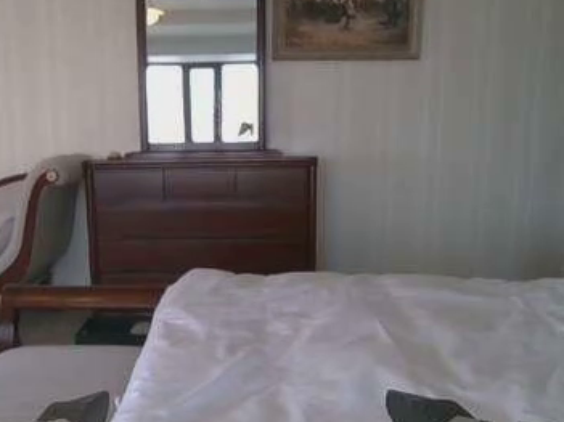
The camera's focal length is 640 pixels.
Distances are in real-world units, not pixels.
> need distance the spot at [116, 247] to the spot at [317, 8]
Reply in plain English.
Straight-line distance, the spot at [116, 247] to the spot at [317, 8]: 1.71 m.
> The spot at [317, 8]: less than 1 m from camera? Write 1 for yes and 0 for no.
0
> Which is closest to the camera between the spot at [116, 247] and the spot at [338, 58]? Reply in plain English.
Looking at the spot at [116, 247] and the spot at [338, 58], what sits nearer the lens is the spot at [116, 247].
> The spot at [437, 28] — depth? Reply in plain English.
Measured from the camera, the spot at [437, 28] is 3.68 m away.
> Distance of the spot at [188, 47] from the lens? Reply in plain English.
The camera sees the spot at [188, 47] at a depth of 3.54 m.
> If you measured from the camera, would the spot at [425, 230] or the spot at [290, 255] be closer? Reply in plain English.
In the comparison between the spot at [425, 230] and the spot at [290, 255], the closer to the camera is the spot at [290, 255].
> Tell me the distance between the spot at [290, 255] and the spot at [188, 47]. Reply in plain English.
Taking depth into account, the spot at [290, 255] and the spot at [188, 47] are 1.30 m apart.
